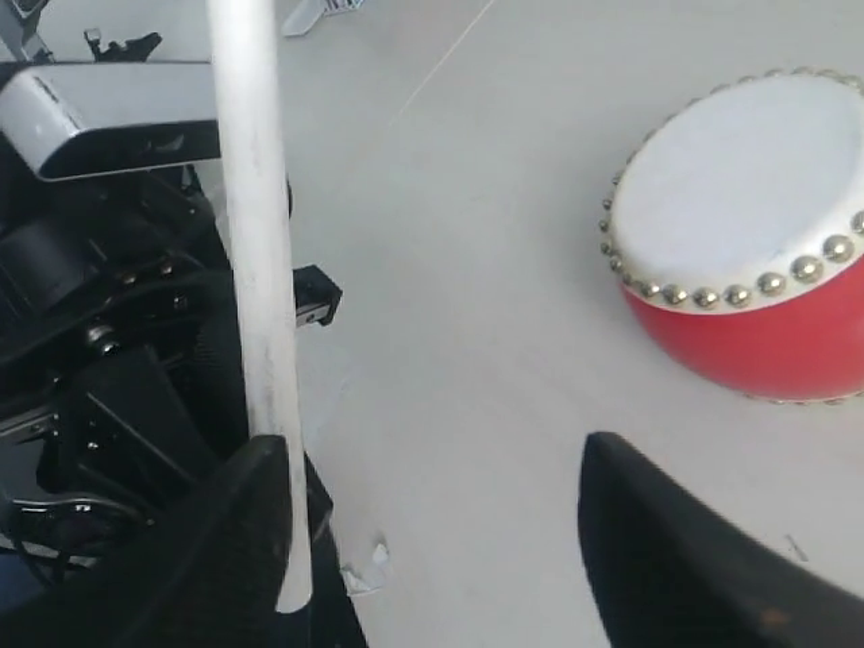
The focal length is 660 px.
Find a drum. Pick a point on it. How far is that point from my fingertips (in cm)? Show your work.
Where the fingertips would meet: at (438, 483), depth ≈ 12.0 cm
Drum: at (748, 215), depth ≈ 24.7 cm
Forward = object depth - fingertip depth = 24.7 - 12.0 = 12.7 cm
Right of the fingertips ≈ 11.5 cm
Down from the fingertips ≈ -6.3 cm
Distance = √(forward² + right² + down²) = √(12.7² + 11.5² + (-6.3)²) = 18.3 cm
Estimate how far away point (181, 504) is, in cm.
9.1
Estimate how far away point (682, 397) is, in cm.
35.3
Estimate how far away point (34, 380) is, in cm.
20.2
